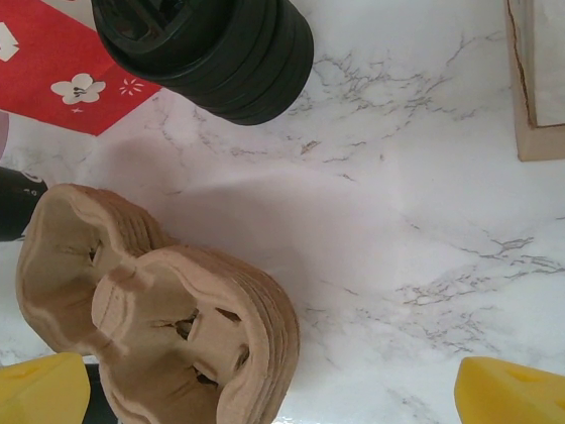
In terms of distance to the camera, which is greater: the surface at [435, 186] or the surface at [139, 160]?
the surface at [139, 160]
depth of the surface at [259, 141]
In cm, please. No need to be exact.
~28 centimetres
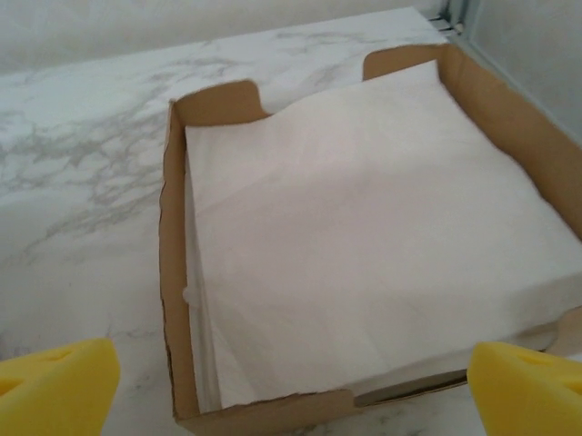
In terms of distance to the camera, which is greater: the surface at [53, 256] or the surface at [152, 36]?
the surface at [152, 36]
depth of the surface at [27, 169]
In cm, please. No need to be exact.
~30 centimetres
